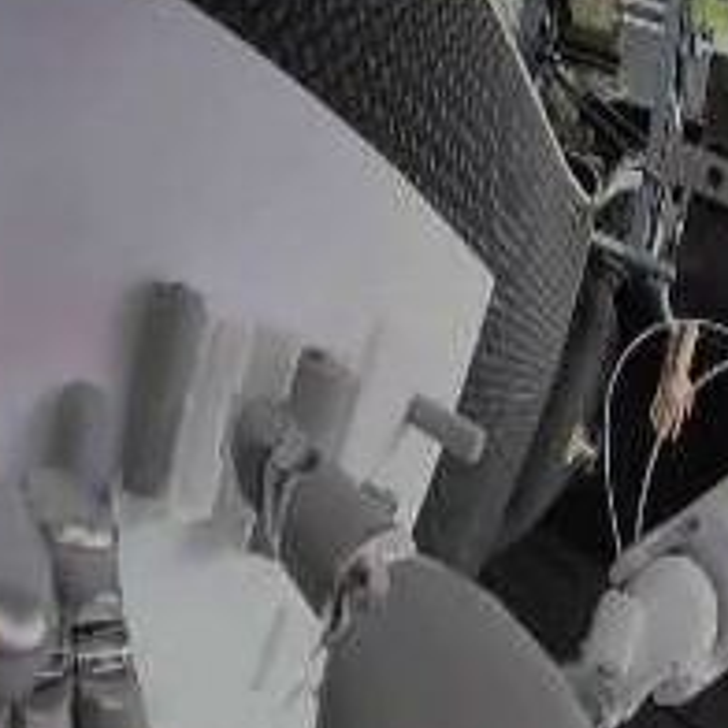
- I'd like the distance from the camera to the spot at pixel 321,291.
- 0.205m.
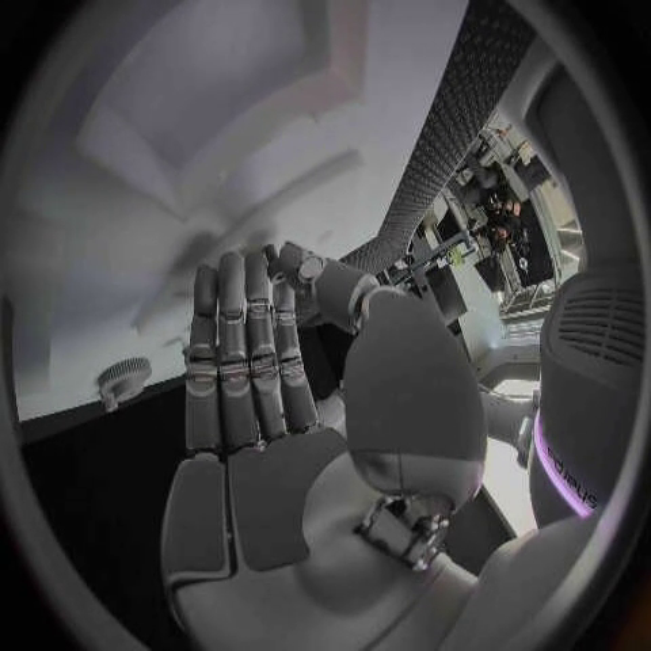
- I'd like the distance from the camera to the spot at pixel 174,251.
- 0.071m.
